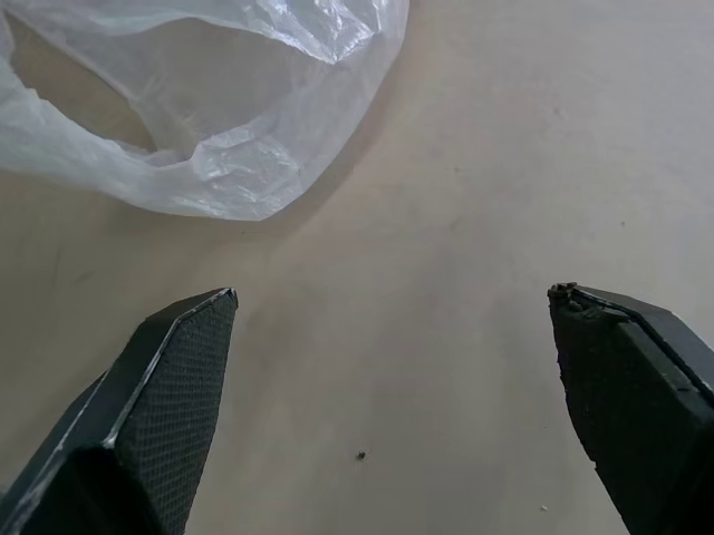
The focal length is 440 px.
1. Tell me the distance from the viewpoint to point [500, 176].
15.1cm
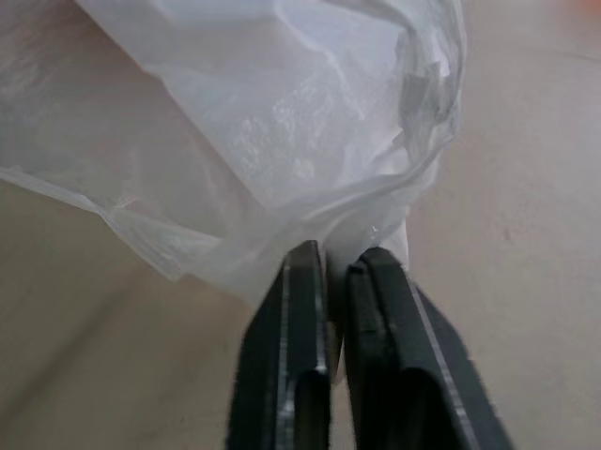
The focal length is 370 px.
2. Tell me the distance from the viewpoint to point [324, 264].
8.1cm
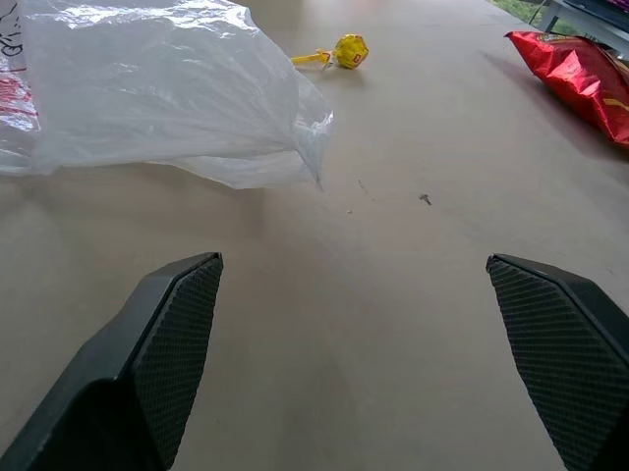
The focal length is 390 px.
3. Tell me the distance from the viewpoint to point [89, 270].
13.2cm
